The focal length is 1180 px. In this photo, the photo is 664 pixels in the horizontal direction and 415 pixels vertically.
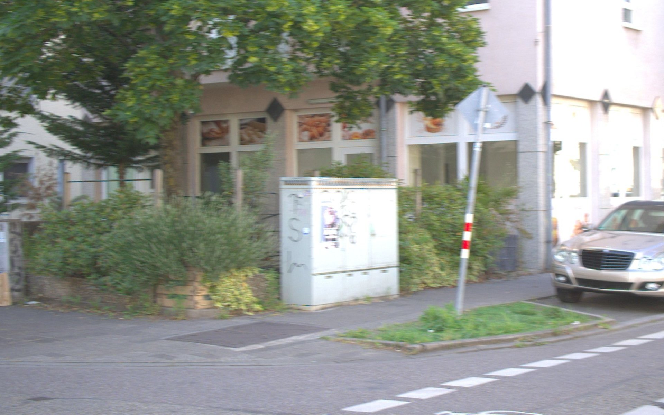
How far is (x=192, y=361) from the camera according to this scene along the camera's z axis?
11.2m

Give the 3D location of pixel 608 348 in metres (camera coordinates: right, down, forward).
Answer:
(2.87, 1.48, 12.20)

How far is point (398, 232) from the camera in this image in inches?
632

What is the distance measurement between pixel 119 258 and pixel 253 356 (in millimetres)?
3626

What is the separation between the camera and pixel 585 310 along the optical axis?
1545 cm

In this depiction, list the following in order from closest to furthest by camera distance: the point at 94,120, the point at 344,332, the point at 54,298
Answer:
the point at 344,332 → the point at 54,298 → the point at 94,120

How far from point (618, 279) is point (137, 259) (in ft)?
20.0

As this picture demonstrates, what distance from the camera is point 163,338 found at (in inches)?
492

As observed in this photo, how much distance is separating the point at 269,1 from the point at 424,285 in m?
5.25

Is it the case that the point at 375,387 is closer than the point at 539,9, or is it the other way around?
the point at 375,387

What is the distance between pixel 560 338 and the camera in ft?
41.8

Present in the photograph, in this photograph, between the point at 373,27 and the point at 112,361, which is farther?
the point at 373,27

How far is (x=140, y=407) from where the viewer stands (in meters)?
8.70

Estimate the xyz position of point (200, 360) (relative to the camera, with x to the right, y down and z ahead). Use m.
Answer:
(-1.22, 1.48, 11.21)

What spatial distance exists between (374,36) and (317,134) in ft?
31.1

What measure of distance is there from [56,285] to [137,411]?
26.5 feet

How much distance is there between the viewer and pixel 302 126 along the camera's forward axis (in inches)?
972

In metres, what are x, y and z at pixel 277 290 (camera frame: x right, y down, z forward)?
(-0.65, 1.07, 14.71)

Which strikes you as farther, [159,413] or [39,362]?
[39,362]

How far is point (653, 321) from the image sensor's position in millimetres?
14448

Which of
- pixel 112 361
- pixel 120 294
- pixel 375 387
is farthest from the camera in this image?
pixel 120 294

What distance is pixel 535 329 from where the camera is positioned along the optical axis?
13.2 metres

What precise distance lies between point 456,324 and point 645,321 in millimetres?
2937
